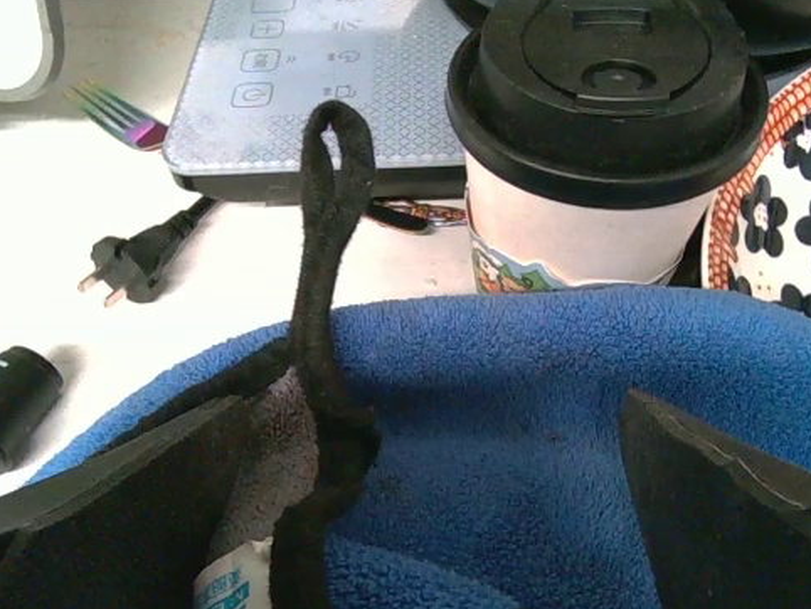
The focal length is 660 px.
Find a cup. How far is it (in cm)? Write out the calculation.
Position in the image: (608, 90)
Endpoints: (456, 131), (765, 113)
Span in the image = sqrt((765 - 456)^2 + (131 - 113)^2) = 310 px
Actual span: about 8.2 cm
Distance from the camera = focal length * actual span / span in the image = 660 * 8.2 / 310 = 17.5 cm
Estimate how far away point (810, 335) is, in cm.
16.9
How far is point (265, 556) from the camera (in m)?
0.104
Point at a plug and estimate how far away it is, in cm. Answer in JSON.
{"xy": [130, 266], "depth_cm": 26.9}
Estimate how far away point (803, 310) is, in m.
0.224
